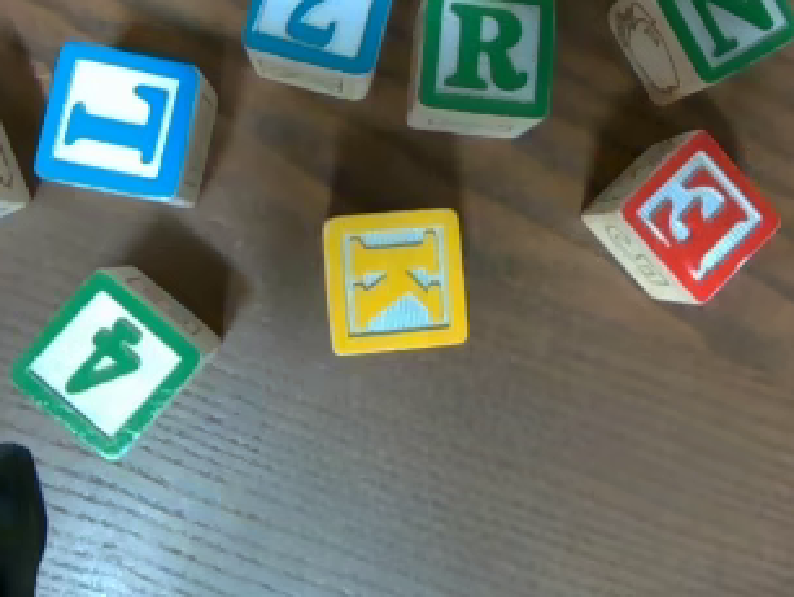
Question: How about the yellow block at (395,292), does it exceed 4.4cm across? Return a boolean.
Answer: false

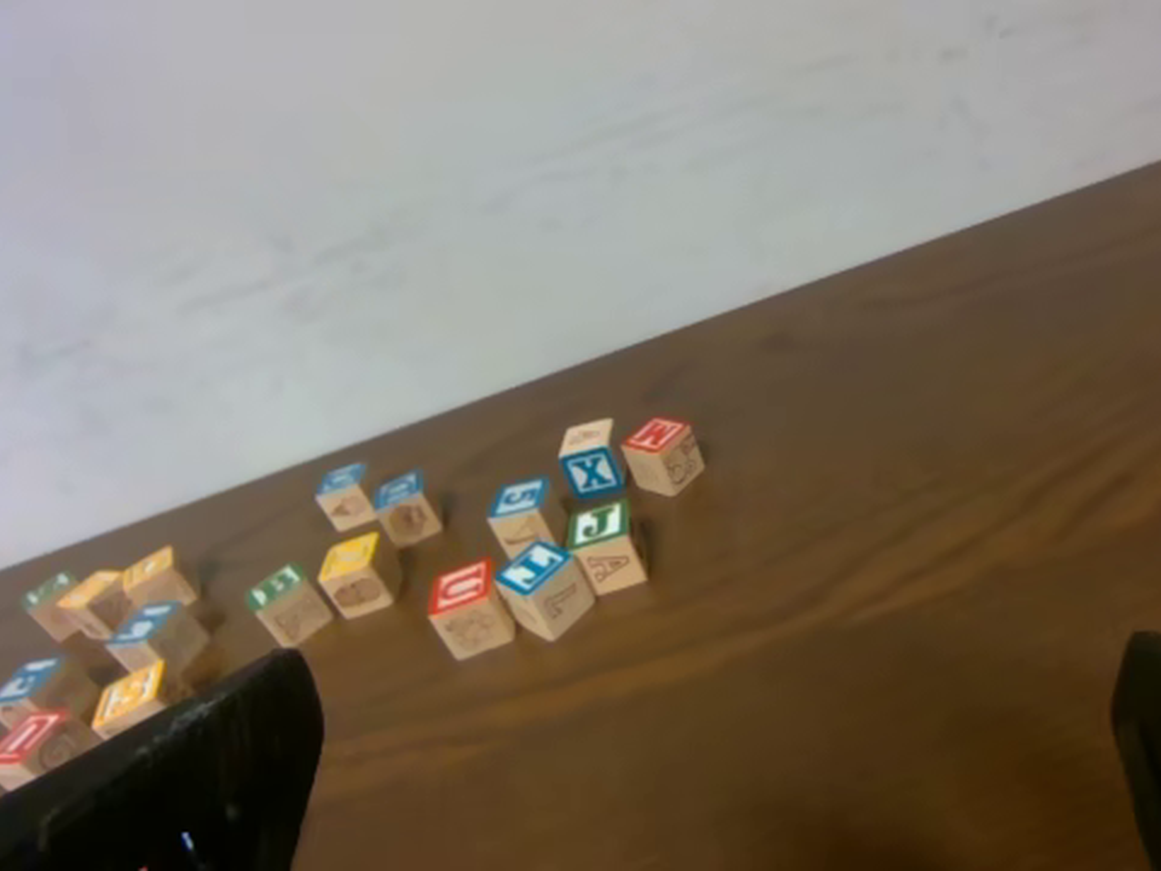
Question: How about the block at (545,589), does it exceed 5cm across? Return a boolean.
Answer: false

